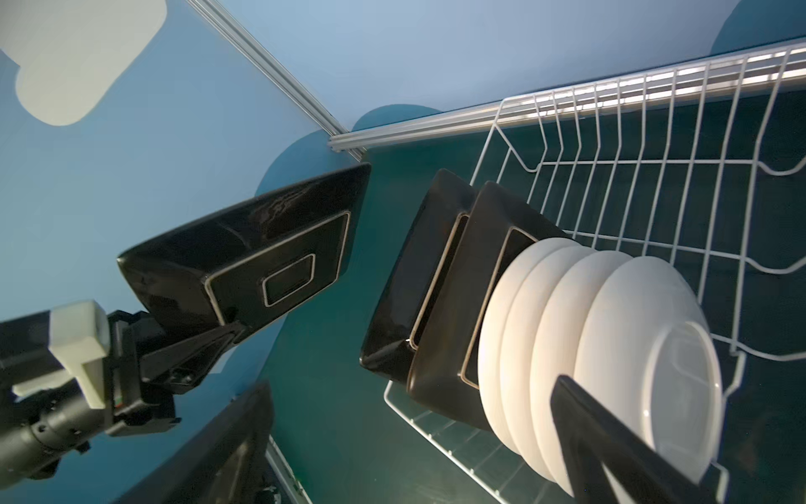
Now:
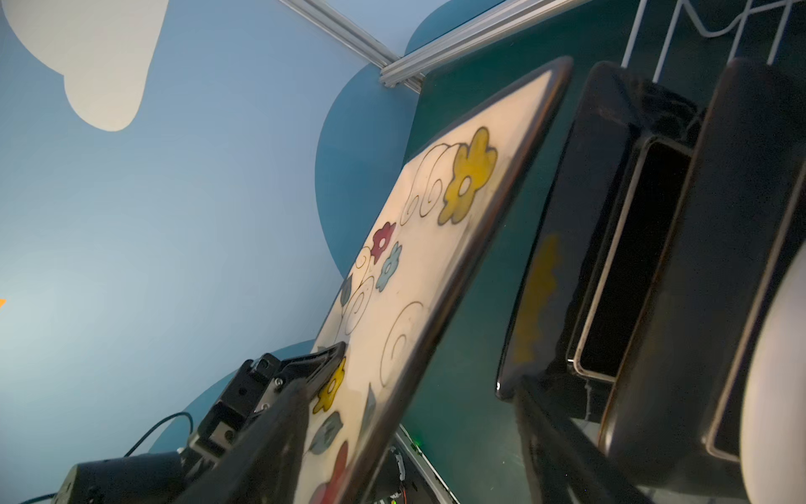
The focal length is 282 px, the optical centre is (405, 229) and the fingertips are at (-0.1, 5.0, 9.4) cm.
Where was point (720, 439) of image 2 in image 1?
[467, 372]
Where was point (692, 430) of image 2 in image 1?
[452, 369]
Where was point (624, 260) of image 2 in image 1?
[440, 277]
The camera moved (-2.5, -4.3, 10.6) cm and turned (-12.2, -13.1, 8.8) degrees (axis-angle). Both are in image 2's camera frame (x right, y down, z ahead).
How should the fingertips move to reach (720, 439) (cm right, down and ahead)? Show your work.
In image 1: (467, 372)
Lens distortion: small
Corrected for the turn = (467, 372) rotated by (12.2, 13.1, -8.8) degrees = (549, 296)
Disparity in x = 549 - 720 = -171 px
Pixels from centre = 549 - 405 = 144 px
Depth = (focal length * move right - pixels from centre * move ahead) / disparity = (282 * (-2.5) - 144 * 10.6) / (-171) = (-705 - 1526.4) / (-171) = -2231.4 / (-171) = 13.0 cm
Right of the camera ~ 14.6 cm
Down from the camera ~ 9.1 cm
Offset = (right, down, depth) - fingertips = (14.6, 9.1, 13.0) - (-0.1, 5.0, 9.4) = (14.7, 4.1, 3.6) cm
Between the fingers? no
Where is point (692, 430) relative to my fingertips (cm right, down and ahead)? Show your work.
In image 1: (452, 369)
Lens distortion: small
Corrected for the turn = (452, 369) rotated by (12.2, 13.1, -8.8) degrees = (532, 294)
Disparity in x = 532 - 692 = -160 px
Pixels from centre = 532 - 405 = 127 px
Depth = (focal length * move right - pixels from centre * move ahead) / disparity = (282 * (-2.5) - 127 * 10.6) / (-160) = (-705 - 1346.2) / (-160) = -2051.2 / (-160) = 12.8 cm
Right of the camera ~ 13.0 cm
Down from the camera ~ 8.6 cm
Offset = (right, down, depth) - fingertips = (13.0, 8.6, 12.8) - (-0.1, 5.0, 9.4) = (13.1, 3.6, 3.4) cm
Between the fingers? no
